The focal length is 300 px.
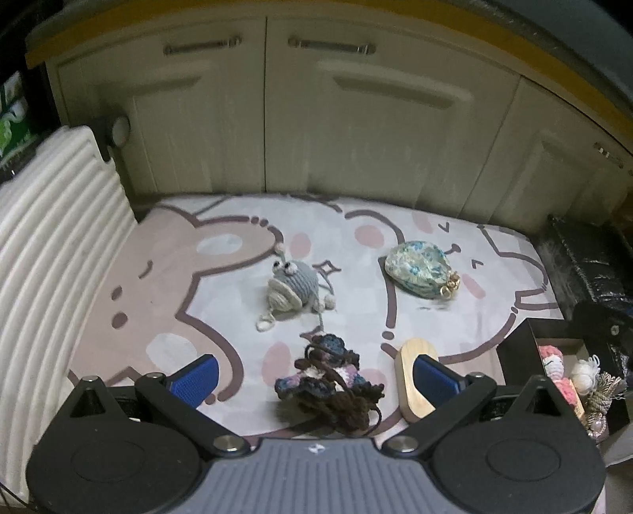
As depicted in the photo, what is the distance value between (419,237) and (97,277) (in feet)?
1.596

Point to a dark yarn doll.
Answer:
(330, 386)

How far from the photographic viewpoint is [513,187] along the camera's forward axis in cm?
42.5

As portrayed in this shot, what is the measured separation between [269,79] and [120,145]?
0.790 ft

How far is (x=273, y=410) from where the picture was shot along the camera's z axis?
0.890 feet

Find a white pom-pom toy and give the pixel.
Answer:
(586, 372)

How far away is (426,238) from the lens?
44.4 centimetres

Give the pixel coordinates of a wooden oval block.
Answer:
(410, 388)

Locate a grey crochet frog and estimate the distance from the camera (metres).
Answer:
(295, 287), 0.314 metres

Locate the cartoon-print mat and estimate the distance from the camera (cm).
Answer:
[222, 277], 36.3 cm

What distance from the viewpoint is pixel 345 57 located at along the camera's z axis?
0.934 ft

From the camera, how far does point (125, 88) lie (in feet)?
0.939

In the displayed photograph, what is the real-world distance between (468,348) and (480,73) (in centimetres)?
37.2

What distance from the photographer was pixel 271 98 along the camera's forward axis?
33.5 cm

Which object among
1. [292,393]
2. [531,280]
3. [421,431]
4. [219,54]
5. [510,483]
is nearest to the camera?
[510,483]

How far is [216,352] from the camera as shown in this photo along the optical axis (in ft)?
0.992

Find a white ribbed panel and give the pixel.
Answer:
[48,237]

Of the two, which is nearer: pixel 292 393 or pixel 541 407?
pixel 541 407

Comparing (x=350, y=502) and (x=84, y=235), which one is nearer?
(x=350, y=502)

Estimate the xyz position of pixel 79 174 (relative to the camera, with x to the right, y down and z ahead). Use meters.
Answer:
(-0.298, -0.146, 0.259)

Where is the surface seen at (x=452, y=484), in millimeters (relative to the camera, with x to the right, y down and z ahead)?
(26, 38, 45)

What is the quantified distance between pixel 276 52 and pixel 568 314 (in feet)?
1.996

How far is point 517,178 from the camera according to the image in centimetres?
40.9
